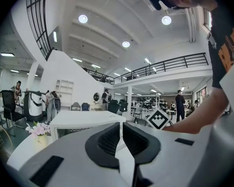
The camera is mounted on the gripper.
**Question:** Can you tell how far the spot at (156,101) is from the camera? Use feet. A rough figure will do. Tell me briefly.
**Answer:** Maybe 10 ft.

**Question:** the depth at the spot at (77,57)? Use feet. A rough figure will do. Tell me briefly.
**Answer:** The spot at (77,57) sits about 15 ft away.

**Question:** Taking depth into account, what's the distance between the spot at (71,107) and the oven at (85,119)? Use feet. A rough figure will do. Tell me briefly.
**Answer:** It comes to 11 ft.

